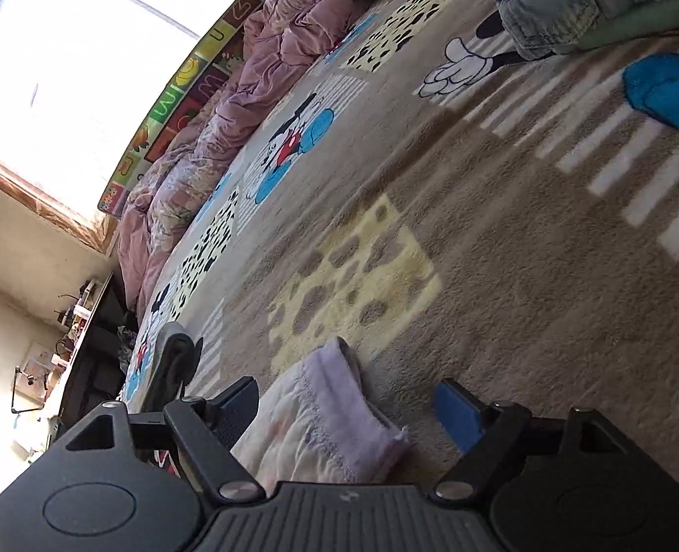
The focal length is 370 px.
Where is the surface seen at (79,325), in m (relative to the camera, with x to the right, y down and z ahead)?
(-1.293, 0.225, 1.477)

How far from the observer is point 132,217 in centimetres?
137.1

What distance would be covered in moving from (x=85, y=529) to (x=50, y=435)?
1528 millimetres

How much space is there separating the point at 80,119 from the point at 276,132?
4.063 feet

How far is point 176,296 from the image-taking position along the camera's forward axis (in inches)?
29.26

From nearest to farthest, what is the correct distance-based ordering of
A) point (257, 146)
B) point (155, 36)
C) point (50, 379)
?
point (257, 146) < point (155, 36) < point (50, 379)

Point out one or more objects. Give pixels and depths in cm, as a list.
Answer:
- desk (80, 339): 131.3 cm

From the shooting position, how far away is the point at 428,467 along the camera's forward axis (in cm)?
12.4

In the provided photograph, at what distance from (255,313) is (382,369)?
0.604 ft

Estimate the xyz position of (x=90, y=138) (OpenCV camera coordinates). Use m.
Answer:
(-1.165, -0.662, 1.342)

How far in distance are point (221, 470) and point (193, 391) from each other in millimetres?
339

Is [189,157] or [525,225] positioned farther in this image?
[189,157]

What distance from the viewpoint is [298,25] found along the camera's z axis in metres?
0.995

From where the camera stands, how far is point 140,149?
4.587 feet

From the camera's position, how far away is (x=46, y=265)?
1569mm

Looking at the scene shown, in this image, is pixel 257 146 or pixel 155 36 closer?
pixel 257 146

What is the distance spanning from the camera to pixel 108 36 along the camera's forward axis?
109.9 centimetres

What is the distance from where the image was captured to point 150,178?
1363 mm
